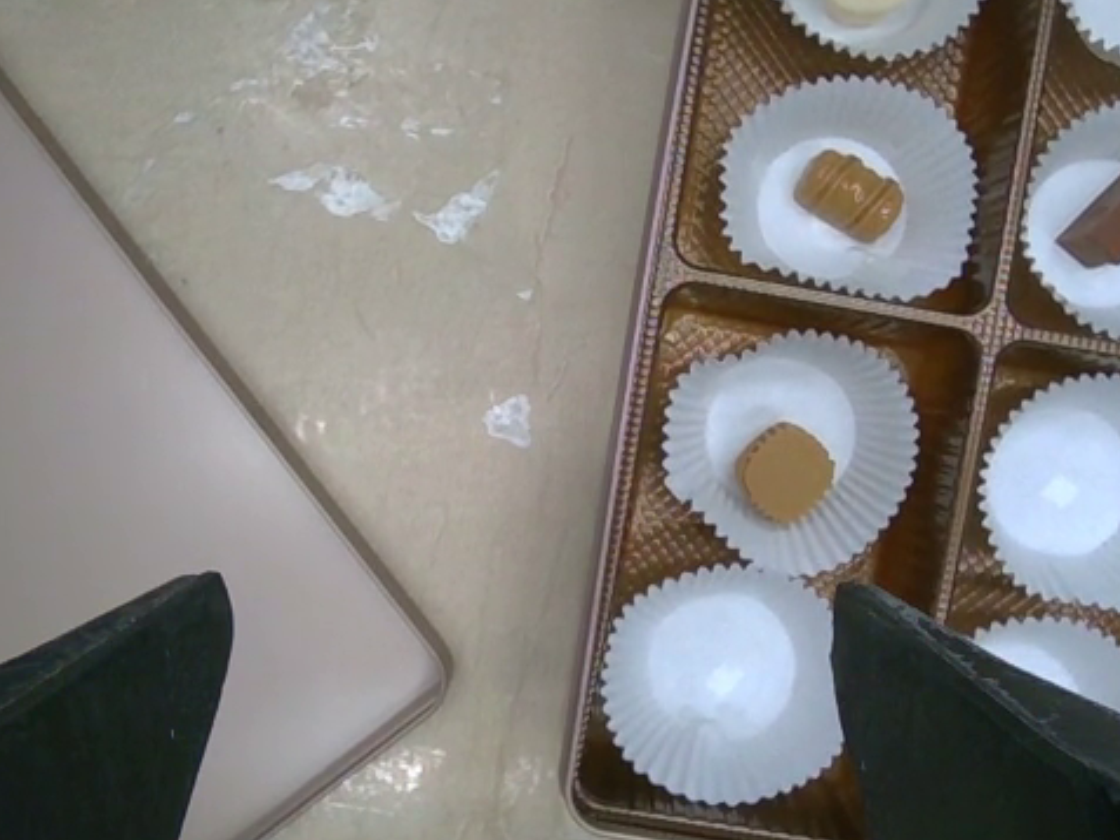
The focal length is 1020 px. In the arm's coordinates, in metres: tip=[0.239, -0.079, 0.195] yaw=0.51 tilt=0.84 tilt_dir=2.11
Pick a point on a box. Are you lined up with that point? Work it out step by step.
Box: pixel (954, 324)
Where the gripper would land, going straight down: (562, 505)
Offset right in the image ≈ 0.111 m
Offset up in the image ≈ 0.056 m
Image right, in the arm's axes = (cos(yaw), sin(yaw)) = (cos(0.51), sin(0.51)) = (0.873, 0.488)
Image up, in the arm's axes = (-sin(yaw), cos(yaw)) = (-0.488, 0.873)
Move = offset right * image right + offset up * image up = 0.111 * (0.873, 0.488) + 0.056 * (-0.488, 0.873) = (0.070, 0.103) m
New position = tip + move = (0.239, -0.079) + (0.070, 0.103) = (0.309, 0.024) m
Distance to move = sqrt(0.070^2 + 0.103^2) = 0.125 m
Lined up (within 0.02 m)? 0.125 >= 0.02, so no
